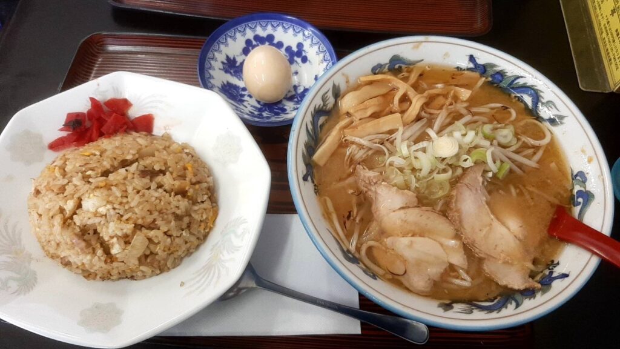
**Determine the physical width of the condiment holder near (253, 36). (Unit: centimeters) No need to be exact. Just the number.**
10

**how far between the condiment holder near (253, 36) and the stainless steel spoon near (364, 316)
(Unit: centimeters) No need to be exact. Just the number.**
27

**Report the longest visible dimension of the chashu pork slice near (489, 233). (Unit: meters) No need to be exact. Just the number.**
0.08

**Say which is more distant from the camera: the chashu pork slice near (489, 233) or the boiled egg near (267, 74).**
boiled egg

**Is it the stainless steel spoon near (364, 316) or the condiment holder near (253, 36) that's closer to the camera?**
stainless steel spoon

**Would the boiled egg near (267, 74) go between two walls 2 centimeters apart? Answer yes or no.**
No.

